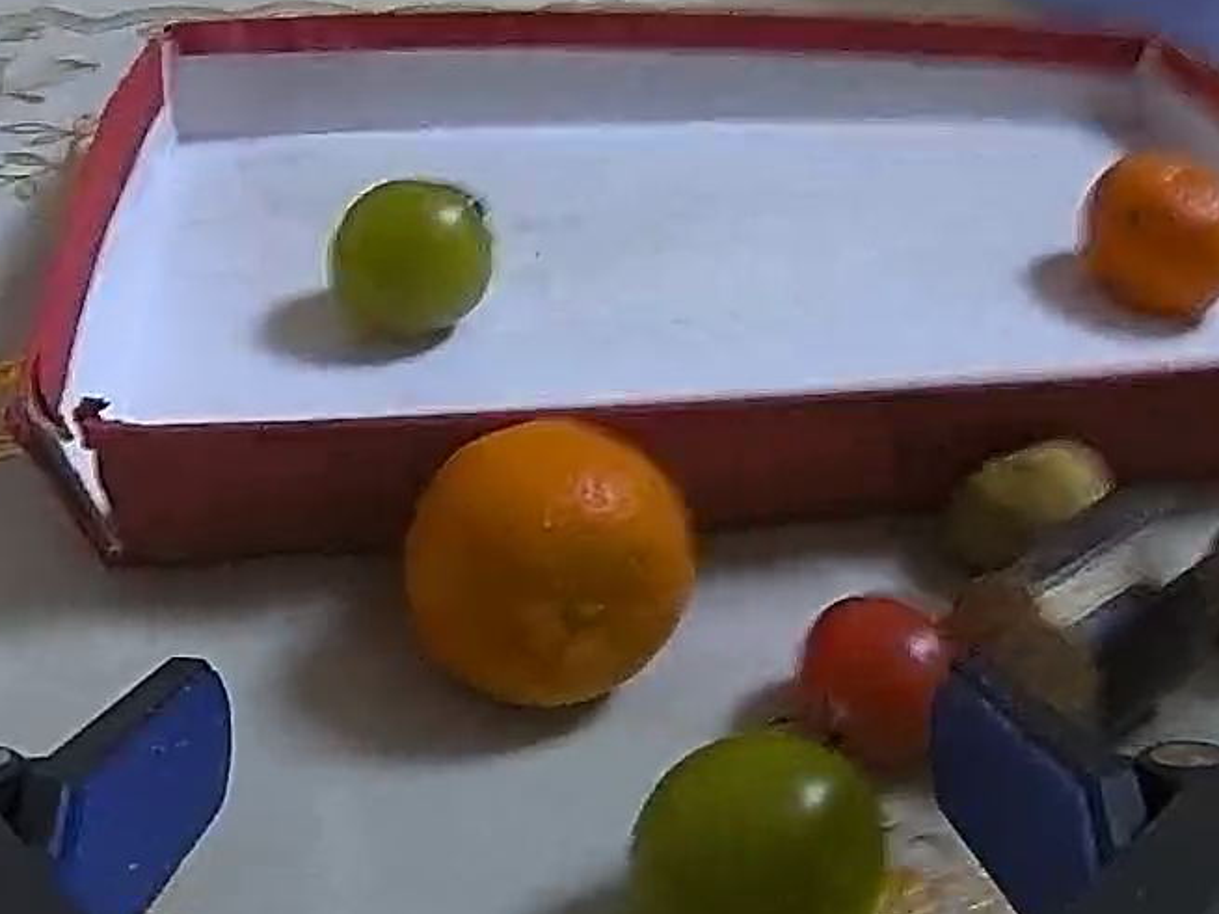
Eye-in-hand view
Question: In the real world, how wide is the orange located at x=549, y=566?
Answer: About 4.3 centimeters

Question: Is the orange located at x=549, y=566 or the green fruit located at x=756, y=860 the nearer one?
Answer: The green fruit

